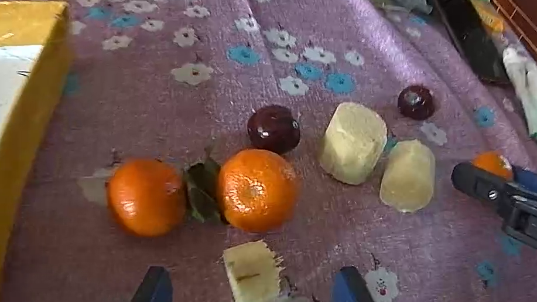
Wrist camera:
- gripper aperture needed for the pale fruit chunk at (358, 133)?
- 0.032 m
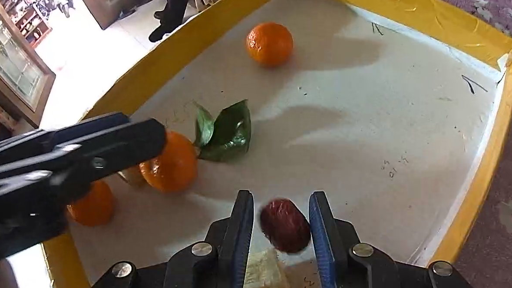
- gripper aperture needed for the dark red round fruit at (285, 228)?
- 0.018 m
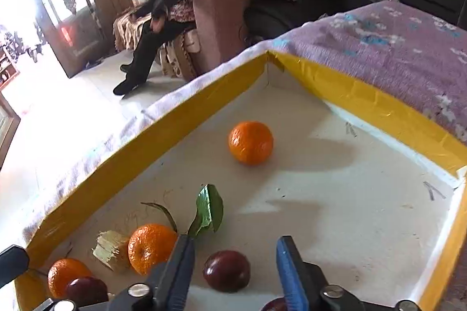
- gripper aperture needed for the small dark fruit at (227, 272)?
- 0.027 m
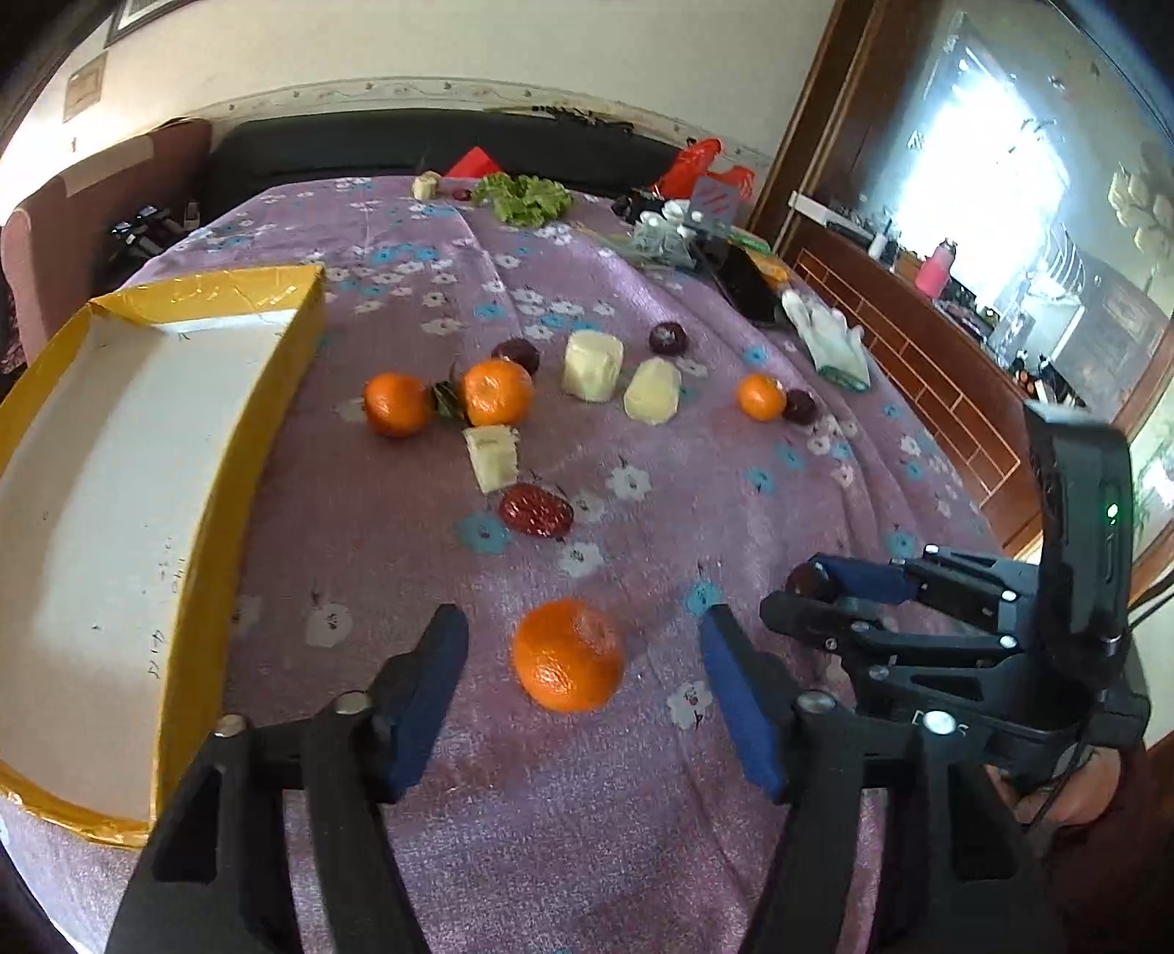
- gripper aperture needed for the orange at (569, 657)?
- 0.033 m
